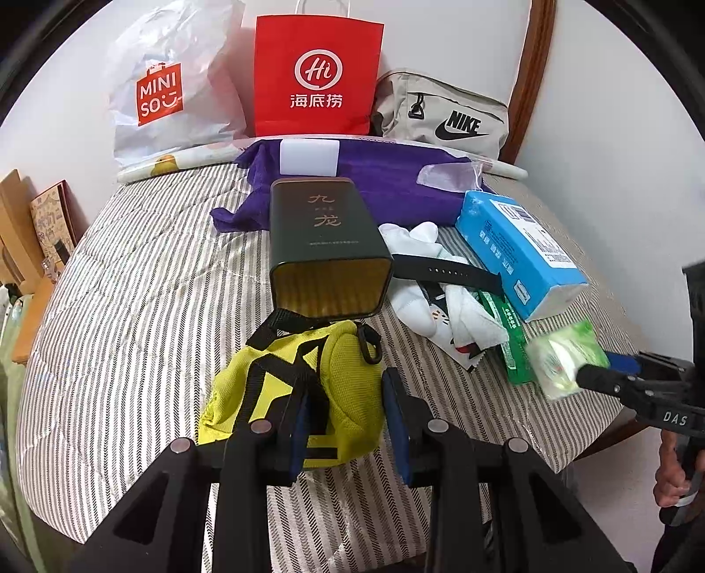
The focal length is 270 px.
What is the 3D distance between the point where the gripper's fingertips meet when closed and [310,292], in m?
0.07

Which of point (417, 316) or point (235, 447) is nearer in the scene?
point (235, 447)

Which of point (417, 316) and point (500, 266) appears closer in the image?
point (417, 316)

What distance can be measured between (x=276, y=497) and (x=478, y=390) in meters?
0.16

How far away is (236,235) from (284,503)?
0.25 m

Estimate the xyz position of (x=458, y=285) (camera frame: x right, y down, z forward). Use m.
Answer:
(0.094, -0.017, 0.216)

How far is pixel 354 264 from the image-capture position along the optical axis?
165 mm

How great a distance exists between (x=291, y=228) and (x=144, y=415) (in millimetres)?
168

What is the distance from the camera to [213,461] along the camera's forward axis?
0.06m

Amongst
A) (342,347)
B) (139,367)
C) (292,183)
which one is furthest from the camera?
(292,183)

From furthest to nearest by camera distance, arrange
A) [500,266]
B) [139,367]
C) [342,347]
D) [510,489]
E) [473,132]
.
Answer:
[473,132]
[500,266]
[139,367]
[342,347]
[510,489]

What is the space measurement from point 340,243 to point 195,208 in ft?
0.78

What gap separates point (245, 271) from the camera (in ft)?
0.76

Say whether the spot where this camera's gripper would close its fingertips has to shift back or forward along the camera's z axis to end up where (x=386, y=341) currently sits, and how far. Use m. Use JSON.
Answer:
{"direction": "forward", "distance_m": 0.071}

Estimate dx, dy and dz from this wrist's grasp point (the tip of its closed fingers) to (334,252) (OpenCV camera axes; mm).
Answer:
(-8, -67, 31)

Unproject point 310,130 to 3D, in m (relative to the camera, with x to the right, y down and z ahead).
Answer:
(-0.071, -0.333, 0.434)

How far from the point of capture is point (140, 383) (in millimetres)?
150

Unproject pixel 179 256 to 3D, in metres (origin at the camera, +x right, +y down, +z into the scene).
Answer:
(-0.171, -0.050, 0.233)

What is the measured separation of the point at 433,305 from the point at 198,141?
43.6 cm

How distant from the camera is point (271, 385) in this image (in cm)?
11.2

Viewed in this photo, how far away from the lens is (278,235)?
0.17 meters

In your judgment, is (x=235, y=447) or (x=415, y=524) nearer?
(x=235, y=447)

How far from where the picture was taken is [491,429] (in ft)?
0.54

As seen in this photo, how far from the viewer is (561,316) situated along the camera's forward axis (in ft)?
0.81

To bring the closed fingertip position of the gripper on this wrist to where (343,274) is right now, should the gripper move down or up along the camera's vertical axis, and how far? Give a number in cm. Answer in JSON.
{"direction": "up", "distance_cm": 5.4}

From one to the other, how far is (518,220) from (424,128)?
333 mm

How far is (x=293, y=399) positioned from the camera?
0.290ft
